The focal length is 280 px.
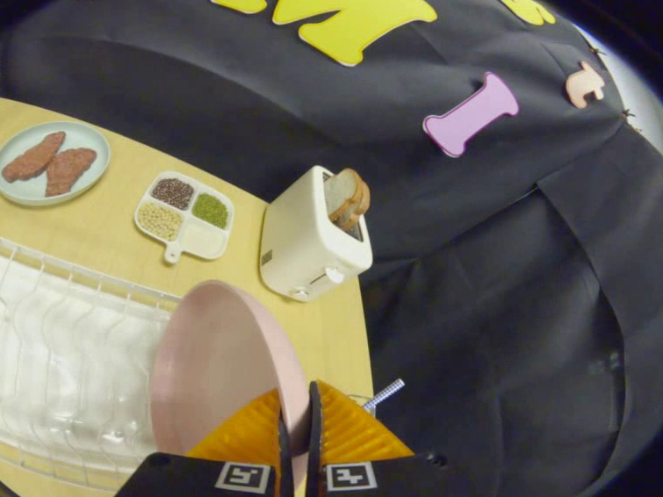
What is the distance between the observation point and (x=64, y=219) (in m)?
0.27

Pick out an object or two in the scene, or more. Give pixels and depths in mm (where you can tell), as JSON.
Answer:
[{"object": "white wire dish rack", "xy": [22, 348]}, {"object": "thin checked handle", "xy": [385, 392], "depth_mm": 337}, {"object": "cream toaster", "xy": [310, 242], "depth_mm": 404}, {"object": "pink plate", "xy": [209, 367]}, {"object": "wooden table", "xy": [99, 234], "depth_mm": 307}]

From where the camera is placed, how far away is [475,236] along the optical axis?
34.75 inches

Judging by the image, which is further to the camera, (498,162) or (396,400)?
(396,400)

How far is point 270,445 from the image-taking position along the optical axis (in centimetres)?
7.5

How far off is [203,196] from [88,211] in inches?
8.72

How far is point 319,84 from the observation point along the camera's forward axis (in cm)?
48.5

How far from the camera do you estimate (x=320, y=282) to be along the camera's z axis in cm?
45.5

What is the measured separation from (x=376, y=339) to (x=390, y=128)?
808 mm

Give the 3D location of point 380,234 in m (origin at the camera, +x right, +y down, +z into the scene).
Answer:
(0.154, -0.051, 0.880)

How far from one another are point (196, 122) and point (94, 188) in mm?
275

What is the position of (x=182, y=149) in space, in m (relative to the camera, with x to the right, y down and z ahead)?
(-0.329, -0.270, 0.545)

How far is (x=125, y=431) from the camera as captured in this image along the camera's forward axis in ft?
0.59

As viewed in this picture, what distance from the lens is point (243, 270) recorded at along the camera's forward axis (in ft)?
1.56

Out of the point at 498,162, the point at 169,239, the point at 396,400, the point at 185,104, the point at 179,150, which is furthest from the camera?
the point at 396,400

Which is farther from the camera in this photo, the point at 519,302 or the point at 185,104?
the point at 519,302

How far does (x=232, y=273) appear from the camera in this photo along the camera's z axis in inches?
17.89

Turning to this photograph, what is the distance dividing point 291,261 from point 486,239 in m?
0.72
